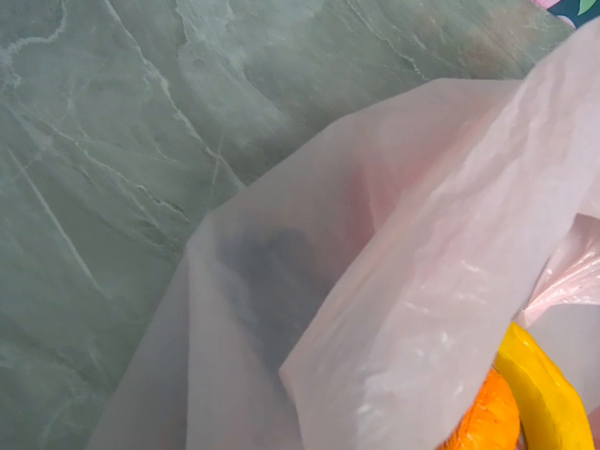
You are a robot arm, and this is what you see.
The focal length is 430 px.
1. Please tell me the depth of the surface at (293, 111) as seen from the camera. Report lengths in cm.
About 25.4cm.
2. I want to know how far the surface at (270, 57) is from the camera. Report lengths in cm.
About 26.4cm.
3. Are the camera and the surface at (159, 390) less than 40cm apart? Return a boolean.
True
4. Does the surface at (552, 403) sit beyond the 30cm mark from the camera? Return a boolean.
False
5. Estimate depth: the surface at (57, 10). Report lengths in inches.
About 9.2in.
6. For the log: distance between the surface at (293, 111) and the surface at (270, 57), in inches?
About 1.3in.
